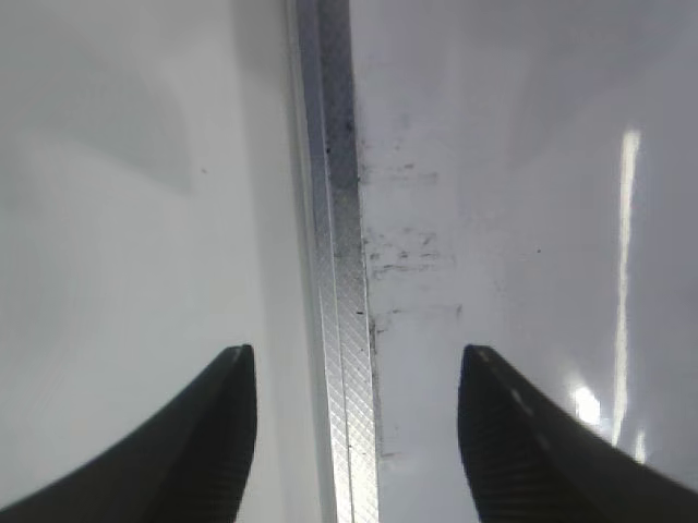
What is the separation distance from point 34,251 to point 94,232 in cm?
1.7

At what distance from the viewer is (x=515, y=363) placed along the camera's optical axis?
0.20 m

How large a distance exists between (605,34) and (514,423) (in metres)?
0.15

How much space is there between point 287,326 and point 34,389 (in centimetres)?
7.8

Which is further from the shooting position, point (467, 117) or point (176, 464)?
point (467, 117)

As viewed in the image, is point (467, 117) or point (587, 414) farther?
point (587, 414)

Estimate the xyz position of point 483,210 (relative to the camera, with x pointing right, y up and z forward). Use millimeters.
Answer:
(45, 11, 181)

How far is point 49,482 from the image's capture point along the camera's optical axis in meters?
0.17

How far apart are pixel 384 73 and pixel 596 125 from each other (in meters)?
0.08

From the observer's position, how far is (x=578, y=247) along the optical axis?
0.19m

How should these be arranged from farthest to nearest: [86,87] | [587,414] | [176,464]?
[587,414], [86,87], [176,464]

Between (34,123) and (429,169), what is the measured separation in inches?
4.54

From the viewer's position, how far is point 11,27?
0.14m

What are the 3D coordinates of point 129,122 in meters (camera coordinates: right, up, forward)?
(-0.063, 0.035, 0.156)

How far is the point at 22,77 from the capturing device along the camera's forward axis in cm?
14.7

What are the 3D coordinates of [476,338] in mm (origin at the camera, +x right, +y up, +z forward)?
(45, -34, 191)

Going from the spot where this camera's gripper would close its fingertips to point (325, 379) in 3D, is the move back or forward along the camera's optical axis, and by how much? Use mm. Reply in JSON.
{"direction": "forward", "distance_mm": 62}

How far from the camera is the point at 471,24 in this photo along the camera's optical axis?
0.17 metres

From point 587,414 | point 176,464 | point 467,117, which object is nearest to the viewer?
point 176,464

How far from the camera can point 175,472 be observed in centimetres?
7.1

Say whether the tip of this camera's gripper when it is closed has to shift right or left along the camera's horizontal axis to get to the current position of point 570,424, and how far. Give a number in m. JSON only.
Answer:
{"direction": "right", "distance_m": 0.033}

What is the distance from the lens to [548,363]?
7.93 inches

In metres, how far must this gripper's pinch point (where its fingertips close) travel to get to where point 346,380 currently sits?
0.06

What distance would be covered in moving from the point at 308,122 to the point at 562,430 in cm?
11.2

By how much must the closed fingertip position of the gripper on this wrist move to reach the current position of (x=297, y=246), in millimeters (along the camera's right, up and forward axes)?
(-19, 31, 55)

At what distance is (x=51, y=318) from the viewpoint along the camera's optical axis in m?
0.16
